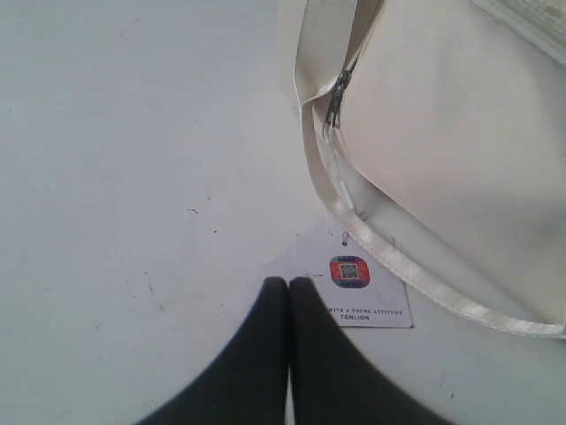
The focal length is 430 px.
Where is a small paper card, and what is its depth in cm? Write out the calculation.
Position in the image: (358, 285)
Edges: (295, 242), (389, 327)
Span in pixels = sqrt((389 - 295)^2 + (327 - 242)^2) = 127 px
Physical span ≈ 8.4 cm
Depth = focal length * physical span / span in pixels = 430 * 8.4 / 127 = 28.4 cm
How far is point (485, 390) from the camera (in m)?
0.236
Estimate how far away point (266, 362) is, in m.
0.076
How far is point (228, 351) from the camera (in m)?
0.080
